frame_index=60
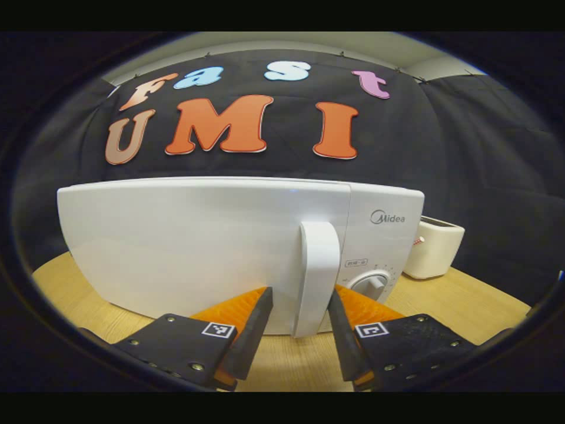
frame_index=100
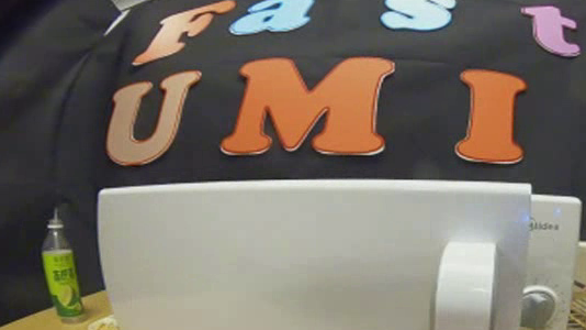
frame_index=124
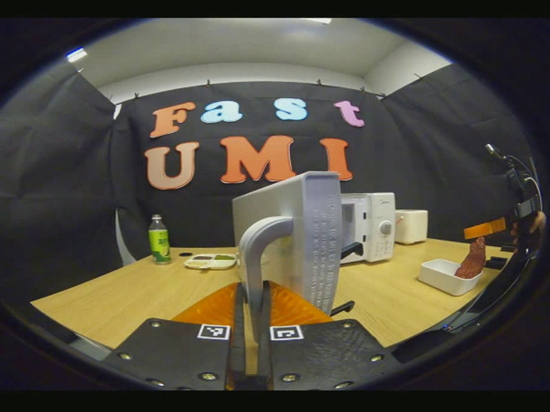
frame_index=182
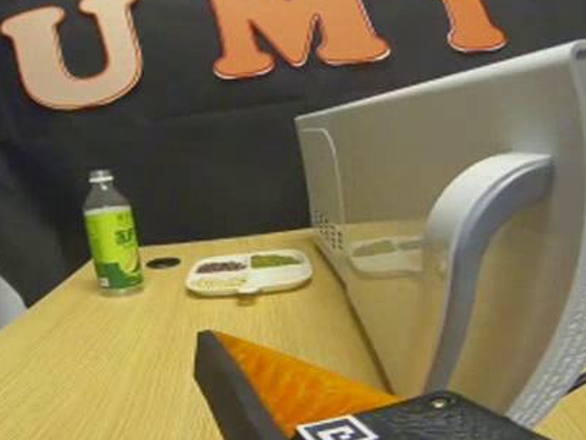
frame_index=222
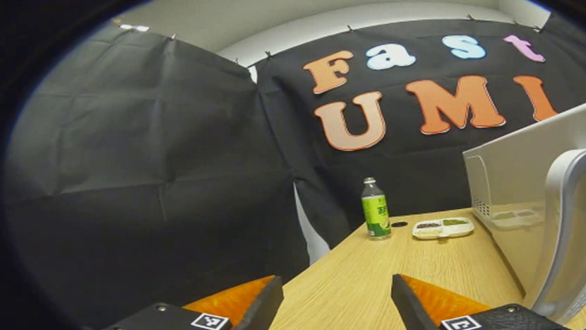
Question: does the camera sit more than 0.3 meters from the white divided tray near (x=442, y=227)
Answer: yes

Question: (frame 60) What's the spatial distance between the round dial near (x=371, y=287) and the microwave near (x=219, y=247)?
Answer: around 0.129 meters

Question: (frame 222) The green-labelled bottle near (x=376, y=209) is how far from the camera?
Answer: around 0.527 meters

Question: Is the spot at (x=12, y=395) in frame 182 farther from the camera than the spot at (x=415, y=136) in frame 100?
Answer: no

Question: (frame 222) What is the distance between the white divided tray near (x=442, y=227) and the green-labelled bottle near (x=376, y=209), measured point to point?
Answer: around 0.189 meters

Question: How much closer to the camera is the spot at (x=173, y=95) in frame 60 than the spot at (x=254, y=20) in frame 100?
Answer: 0.406 meters

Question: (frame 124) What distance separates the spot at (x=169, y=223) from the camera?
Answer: around 0.891 meters

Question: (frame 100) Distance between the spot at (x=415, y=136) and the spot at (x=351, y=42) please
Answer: around 0.347 meters

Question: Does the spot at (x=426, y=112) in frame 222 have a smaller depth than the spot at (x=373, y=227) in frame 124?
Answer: no

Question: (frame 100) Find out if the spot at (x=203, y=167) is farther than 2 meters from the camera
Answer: no

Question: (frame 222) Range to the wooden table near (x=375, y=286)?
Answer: around 0.283 meters

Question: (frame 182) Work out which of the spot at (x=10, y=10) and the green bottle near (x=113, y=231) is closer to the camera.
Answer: the green bottle near (x=113, y=231)

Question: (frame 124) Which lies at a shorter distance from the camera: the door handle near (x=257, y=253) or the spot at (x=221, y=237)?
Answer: the door handle near (x=257, y=253)

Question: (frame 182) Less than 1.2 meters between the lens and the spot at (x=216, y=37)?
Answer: yes

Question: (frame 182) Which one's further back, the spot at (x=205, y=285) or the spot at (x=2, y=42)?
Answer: the spot at (x=2, y=42)

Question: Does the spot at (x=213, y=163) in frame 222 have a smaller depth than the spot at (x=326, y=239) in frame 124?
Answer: no

